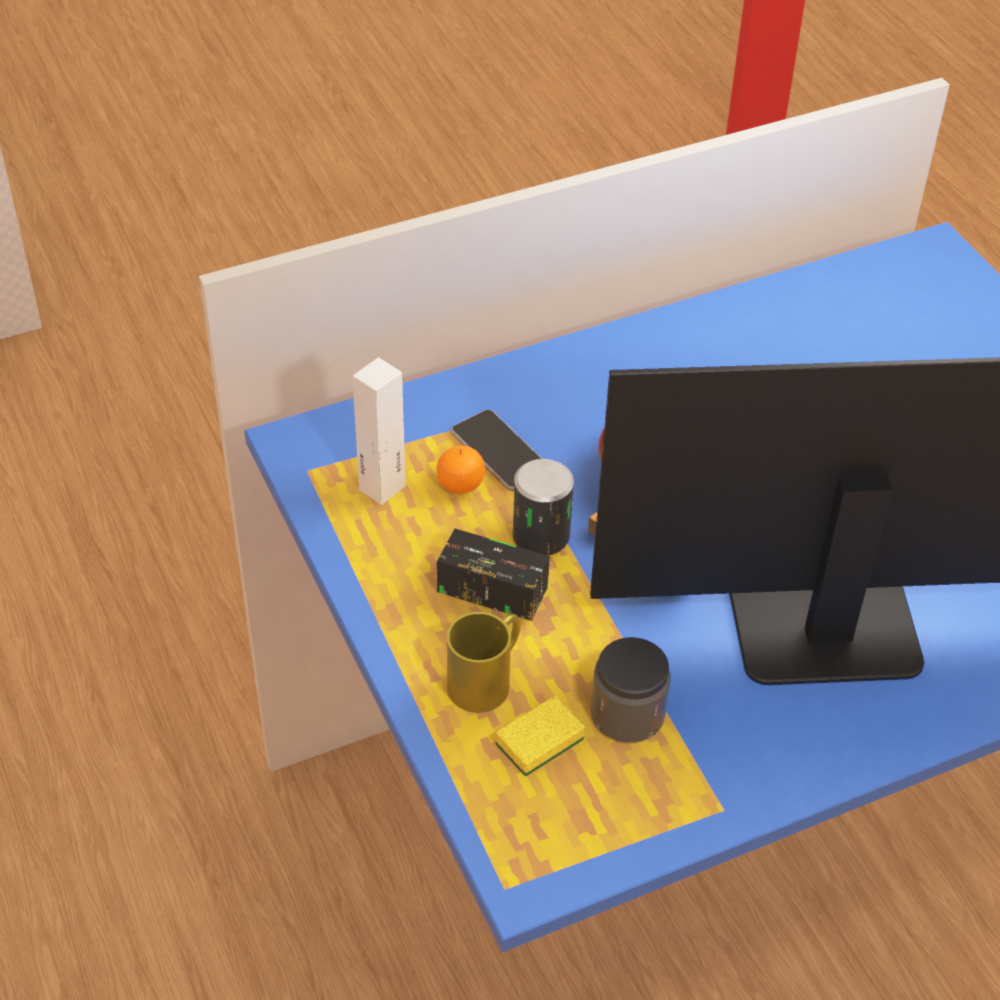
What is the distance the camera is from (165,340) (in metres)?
3.880

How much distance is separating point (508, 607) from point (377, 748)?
1.059 meters

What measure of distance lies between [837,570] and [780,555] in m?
0.068

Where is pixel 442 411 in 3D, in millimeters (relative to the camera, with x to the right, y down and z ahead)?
(-79, -122, 2418)

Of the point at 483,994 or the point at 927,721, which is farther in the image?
the point at 483,994

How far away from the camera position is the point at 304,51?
4.669m

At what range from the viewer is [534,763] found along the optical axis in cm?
200.3

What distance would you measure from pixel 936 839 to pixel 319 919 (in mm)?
1071

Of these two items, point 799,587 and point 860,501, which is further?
point 799,587

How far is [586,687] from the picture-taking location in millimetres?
2099

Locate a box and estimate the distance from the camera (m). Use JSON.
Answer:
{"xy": [379, 430], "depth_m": 2.197}

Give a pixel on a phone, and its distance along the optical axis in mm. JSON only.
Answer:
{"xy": [495, 445], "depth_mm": 2362}

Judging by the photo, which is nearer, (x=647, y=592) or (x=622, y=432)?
(x=622, y=432)

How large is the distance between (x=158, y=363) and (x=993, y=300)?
192.3 cm

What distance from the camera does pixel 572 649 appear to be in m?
2.138

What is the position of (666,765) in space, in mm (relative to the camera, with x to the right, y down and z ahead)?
(192, 307, 2024)

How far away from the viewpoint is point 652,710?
2002 millimetres

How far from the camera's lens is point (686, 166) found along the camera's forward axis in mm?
2516

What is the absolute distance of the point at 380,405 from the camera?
2.169 m
